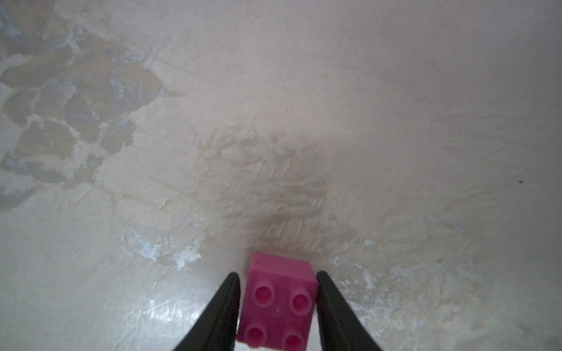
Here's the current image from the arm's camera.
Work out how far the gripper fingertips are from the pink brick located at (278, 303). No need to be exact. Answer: ~1 cm
